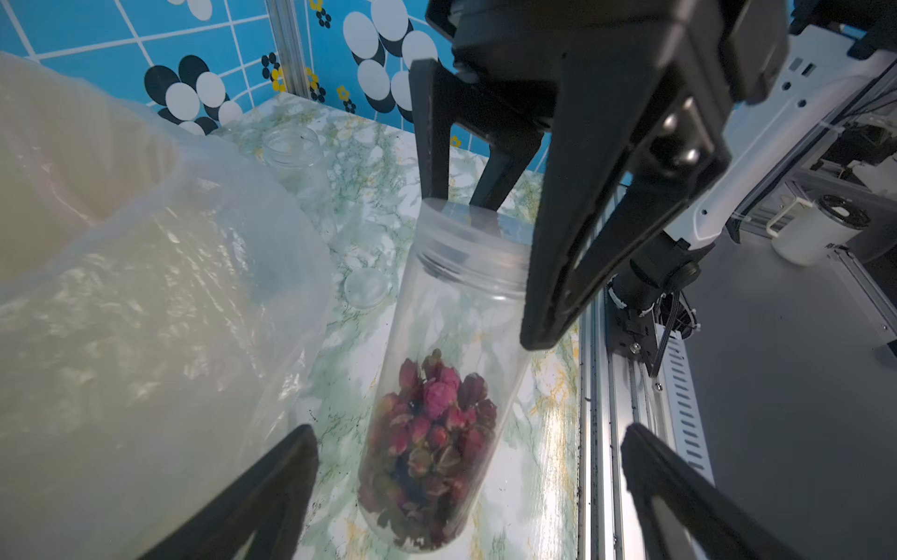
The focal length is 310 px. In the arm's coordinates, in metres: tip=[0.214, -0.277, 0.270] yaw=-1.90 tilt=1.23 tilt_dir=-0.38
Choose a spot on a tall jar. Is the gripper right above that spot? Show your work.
Tall jar: pixel (452, 339)
Going straight down, the gripper lands at: (449, 470)
Error right in the image: about -0.005 m
Error up in the image: about 0.028 m
Image right, in the arm's axes = (cos(yaw), sin(yaw)) = (cos(-1.90), sin(-1.90)) = (-0.323, -0.946)
Image up, in the arm's axes = (-sin(yaw), cos(yaw)) = (0.946, -0.323)
Move = error right * image right + error up * image up = -0.005 * (-0.323, -0.946) + 0.028 * (0.946, -0.323) = (0.028, -0.004) m
New position = tip + move = (0.214, -0.277) + (0.028, -0.004) = (0.242, -0.281) m
Length of the move = sqrt(0.028^2 + (-0.004)^2) = 0.028 m
Lined up (within 0.02 m)? 0.028 >= 0.02, so no
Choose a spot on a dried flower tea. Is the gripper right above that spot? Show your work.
Dried flower tea: pixel (432, 437)
Going straight down, the gripper lands at: (449, 470)
Error right in the image: about -0.007 m
Error up in the image: about 0.008 m
Image right, in the arm's axes = (cos(yaw), sin(yaw)) = (cos(-1.90), sin(-1.90)) = (-0.323, -0.946)
Image up, in the arm's axes = (-sin(yaw), cos(yaw)) = (0.946, -0.323)
Move = error right * image right + error up * image up = -0.007 * (-0.323, -0.946) + 0.008 * (0.946, -0.323) = (0.010, 0.004) m
New position = tip + move = (0.214, -0.277) + (0.010, 0.004) = (0.224, -0.273) m
Length of the move = sqrt(0.010^2 + 0.004^2) = 0.011 m
Lined up (within 0.02 m)? 0.011 < 0.02, so yes
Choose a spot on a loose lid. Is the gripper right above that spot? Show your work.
Loose lid: pixel (366, 289)
Going straight down, the gripper lands at: (449, 470)
Error right in the image: about -0.097 m
Error up in the image: about 0.246 m
Image right, in the arm's axes = (cos(yaw), sin(yaw)) = (cos(-1.90), sin(-1.90)) = (-0.323, -0.946)
Image up, in the arm's axes = (-sin(yaw), cos(yaw)) = (0.946, -0.323)
Move = error right * image right + error up * image up = -0.097 * (-0.323, -0.946) + 0.246 * (0.946, -0.323) = (0.264, 0.012) m
New position = tip + move = (0.214, -0.277) + (0.264, 0.012) = (0.478, -0.265) m
Length of the move = sqrt(0.264^2 + 0.012^2) = 0.264 m
Lined up (within 0.02 m)? 0.264 >= 0.02, so no
